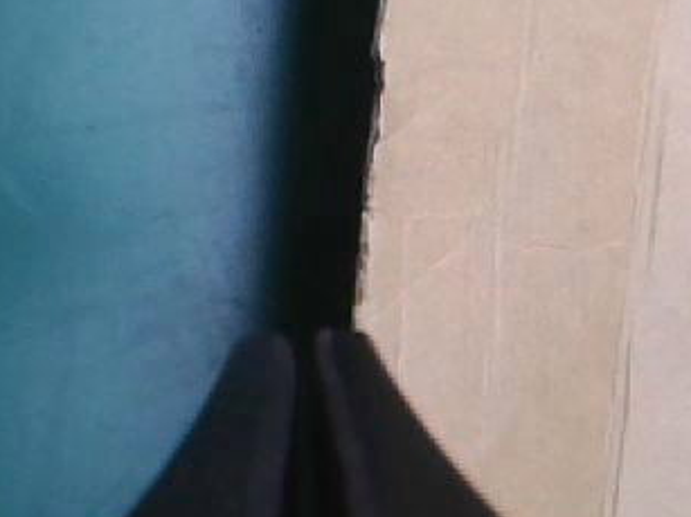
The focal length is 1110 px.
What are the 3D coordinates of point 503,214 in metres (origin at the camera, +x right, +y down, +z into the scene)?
(0.036, -0.010, 0.259)

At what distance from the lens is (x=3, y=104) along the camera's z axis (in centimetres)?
23.1

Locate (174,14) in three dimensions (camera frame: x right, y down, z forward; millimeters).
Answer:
(-38, -54, 240)

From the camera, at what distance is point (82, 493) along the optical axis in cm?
25.4

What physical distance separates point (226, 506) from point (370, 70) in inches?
7.23

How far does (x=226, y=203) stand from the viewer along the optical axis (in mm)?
252

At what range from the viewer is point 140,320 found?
0.25 m

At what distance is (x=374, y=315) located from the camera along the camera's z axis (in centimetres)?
24.1

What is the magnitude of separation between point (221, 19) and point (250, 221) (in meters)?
0.05

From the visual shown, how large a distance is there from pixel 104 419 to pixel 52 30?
87 millimetres

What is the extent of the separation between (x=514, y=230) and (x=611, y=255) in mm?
39

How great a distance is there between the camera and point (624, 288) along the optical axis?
29.2 cm

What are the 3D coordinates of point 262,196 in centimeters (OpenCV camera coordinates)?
(-1.9, -1.4, 25.5)

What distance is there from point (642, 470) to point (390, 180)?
0.12 metres

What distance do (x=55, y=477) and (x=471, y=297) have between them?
0.10 meters

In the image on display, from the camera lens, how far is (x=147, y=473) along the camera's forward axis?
0.844 ft

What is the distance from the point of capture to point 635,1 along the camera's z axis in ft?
0.91

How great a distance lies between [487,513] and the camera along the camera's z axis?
0.279 feet
